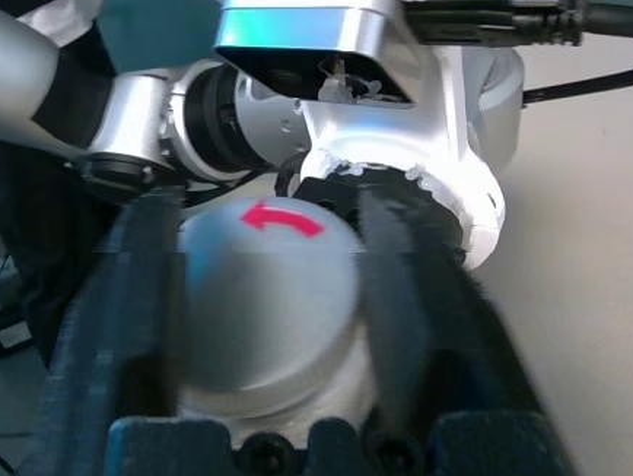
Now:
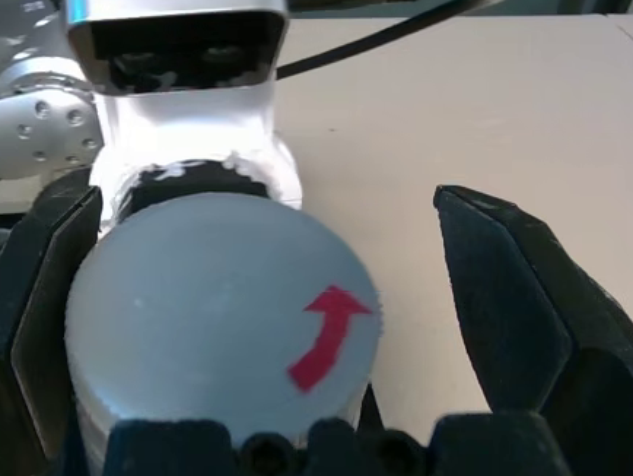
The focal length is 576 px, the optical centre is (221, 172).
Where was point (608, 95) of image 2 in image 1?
out of view
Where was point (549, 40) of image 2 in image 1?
out of view
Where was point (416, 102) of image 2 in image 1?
out of view
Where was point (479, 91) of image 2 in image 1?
out of view
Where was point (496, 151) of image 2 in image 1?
out of view
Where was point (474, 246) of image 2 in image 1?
on the gripper
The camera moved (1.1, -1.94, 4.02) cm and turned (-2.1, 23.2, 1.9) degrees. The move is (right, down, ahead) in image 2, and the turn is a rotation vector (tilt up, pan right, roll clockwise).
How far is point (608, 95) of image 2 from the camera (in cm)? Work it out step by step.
Same point in image 1: out of view, so can't triangulate
Depth ≈ 55.7 cm
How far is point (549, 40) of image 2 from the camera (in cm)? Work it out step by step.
Same point in image 1: out of view, so can't triangulate
Depth ≈ 64.8 cm
